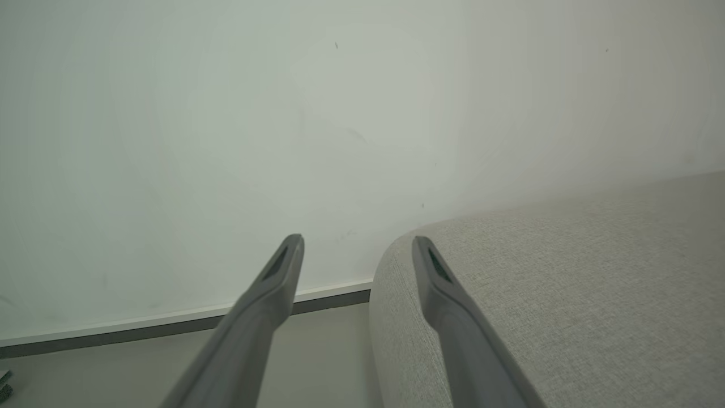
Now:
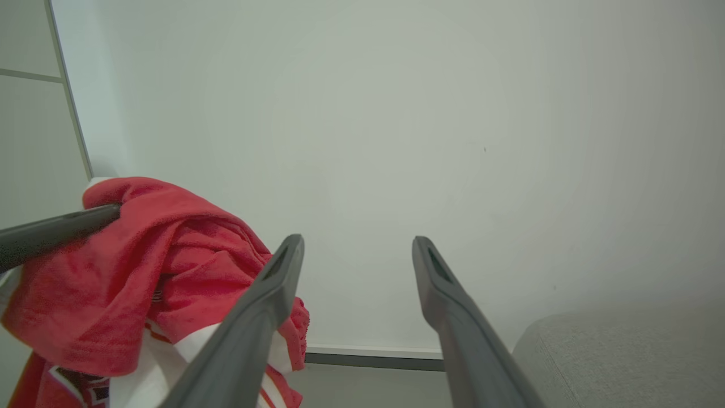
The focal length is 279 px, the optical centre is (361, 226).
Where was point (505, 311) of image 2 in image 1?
[377, 244]
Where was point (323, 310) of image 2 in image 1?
[165, 272]
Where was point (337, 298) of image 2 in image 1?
[180, 254]
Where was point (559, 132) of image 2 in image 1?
[424, 31]
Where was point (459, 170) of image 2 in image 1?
[312, 76]
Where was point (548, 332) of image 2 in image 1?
[406, 258]
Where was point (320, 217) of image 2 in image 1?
[130, 145]
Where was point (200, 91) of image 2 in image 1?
out of view
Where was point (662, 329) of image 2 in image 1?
[518, 240]
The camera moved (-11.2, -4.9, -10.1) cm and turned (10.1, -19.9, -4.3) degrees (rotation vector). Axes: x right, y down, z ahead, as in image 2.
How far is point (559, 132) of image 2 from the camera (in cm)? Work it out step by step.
Same point in image 1: (424, 31)
Lens distortion: small
With the camera's turn undone = (424, 31) rotated by (-10.1, 19.9, 4.3) degrees = (540, 83)
Disparity in y = 83 - 132 = -49 px
Pixels from centre = 83 - 226 = -143 px
Depth = (focal length * move down - pixels from centre * move ahead) / disparity = (279 * (-4.9) - (-143) * (-10.1)) / (-49) = (-1367.1 - 1444.3) / (-49) = -2811.4 / (-49) = 57.4 cm
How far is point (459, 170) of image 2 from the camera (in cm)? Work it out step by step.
Same point in image 1: (312, 76)
Lens distortion: small
With the camera's turn undone = (312, 76) rotated by (-10.1, 19.9, 4.3) degrees = (419, 135)
Disparity in x = 419 - 459 = -40 px
Pixels from centre = 419 - 361 = 58 px
Depth = (focal length * move right - pixels from centre * move ahead) / disparity = (279 * (-11.2) - 58 * (-10.1)) / (-40) = (-3124.8 - (-585.8)) / (-40) = -2539 / (-40) = 63.5 cm
